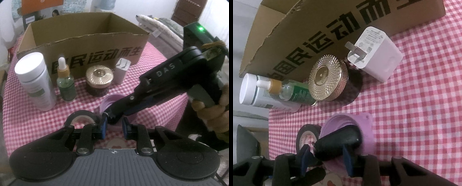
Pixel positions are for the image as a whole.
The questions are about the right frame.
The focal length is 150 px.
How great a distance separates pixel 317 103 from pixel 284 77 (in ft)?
0.257

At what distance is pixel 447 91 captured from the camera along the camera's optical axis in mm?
125

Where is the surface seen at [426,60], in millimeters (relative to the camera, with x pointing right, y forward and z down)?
(84, 145, -36)

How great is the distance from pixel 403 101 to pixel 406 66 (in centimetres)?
3.8

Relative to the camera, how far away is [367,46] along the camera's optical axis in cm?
14.0

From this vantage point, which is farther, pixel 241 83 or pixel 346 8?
pixel 241 83

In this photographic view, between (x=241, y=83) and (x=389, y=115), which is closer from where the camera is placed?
(x=389, y=115)

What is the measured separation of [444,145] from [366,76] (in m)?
0.121

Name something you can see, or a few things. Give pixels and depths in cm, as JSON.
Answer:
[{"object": "purple dish", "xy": [366, 133], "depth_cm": 15.4}, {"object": "black oval fob", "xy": [340, 139], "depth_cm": 13.3}]

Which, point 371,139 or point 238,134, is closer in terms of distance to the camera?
point 371,139

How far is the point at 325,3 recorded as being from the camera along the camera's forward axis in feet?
0.397

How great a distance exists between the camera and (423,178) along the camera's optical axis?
2.45 inches

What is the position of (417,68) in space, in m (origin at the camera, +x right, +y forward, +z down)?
(0.074, 0.150, -0.027)

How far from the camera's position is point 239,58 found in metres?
0.969

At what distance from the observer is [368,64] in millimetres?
138

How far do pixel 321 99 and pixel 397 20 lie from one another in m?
0.125

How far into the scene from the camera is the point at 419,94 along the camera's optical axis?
14.3cm

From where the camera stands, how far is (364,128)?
0.516 ft
